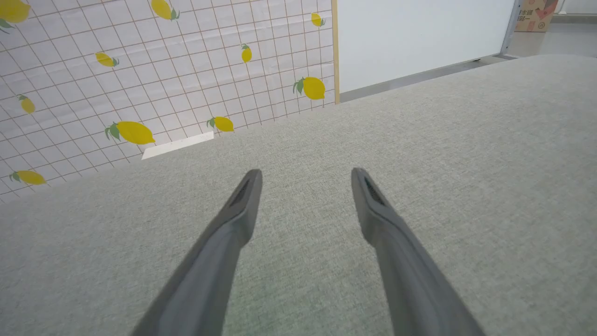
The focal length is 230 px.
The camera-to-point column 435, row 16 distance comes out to 100.5 cm.
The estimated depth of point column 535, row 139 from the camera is 19.1 cm.
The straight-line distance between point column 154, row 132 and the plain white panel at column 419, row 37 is 116.8 cm.
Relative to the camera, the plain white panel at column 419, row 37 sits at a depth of 103.5 cm.
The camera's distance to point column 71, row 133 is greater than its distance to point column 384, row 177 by 45.0 cm.
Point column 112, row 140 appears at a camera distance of 67.6 cm.
